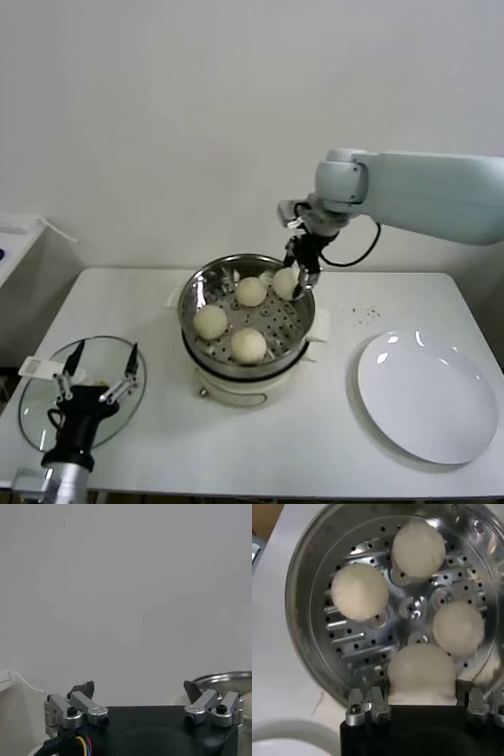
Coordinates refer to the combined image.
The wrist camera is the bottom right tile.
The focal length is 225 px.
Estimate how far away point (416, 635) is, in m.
0.328
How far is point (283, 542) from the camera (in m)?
0.453
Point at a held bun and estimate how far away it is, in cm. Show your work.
Location: (420, 673)
Edges: (388, 674), (455, 674)
Apparent span = 455 - 388 = 67 px
Real span ~ 7.2 cm
Distance from the camera = focal length * real span / apparent span = 225 * 7.2 / 67 = 24.2 cm
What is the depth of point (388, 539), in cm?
33.4
